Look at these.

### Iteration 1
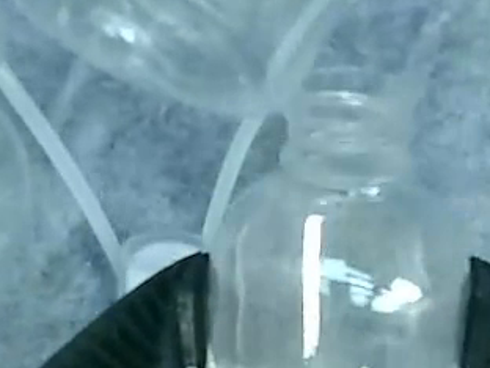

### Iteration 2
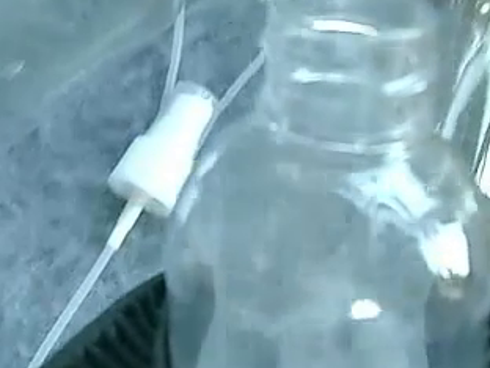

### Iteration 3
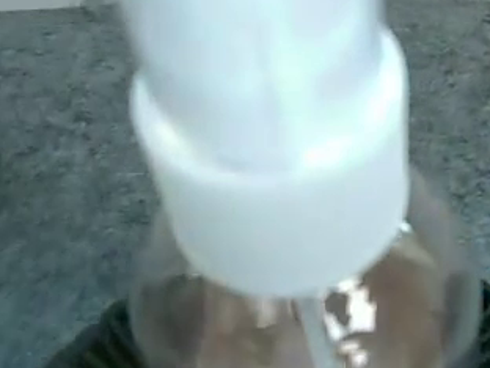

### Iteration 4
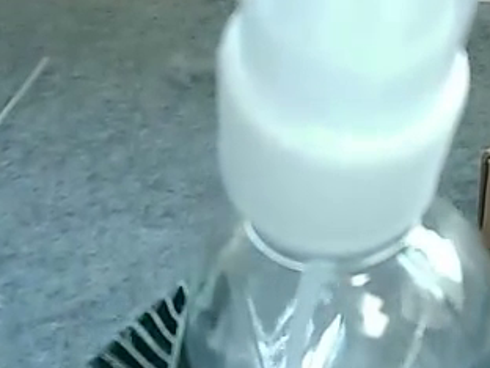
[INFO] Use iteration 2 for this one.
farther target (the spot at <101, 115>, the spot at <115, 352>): the spot at <101, 115>
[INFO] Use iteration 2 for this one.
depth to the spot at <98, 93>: 24.4 cm

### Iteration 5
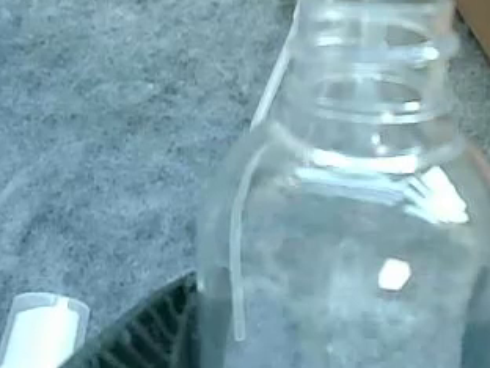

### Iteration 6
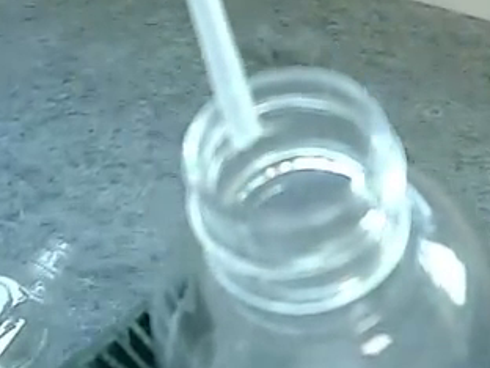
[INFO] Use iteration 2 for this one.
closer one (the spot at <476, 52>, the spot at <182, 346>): the spot at <182, 346>
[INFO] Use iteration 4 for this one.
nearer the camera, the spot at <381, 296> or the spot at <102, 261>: the spot at <381, 296>
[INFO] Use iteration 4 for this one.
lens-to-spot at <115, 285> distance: 29.6 cm
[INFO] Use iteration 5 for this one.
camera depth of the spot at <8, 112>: 20.0 cm
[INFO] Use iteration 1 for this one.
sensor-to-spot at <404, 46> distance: 11.1 cm
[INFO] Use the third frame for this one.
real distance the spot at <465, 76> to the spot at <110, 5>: 12.8 cm
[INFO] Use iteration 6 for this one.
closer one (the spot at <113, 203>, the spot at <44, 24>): the spot at <113, 203>
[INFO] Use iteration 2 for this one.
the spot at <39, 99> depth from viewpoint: 24.0 cm
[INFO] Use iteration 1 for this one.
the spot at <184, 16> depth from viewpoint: 11.2 cm
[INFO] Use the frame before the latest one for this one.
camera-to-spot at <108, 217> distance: 18.7 cm
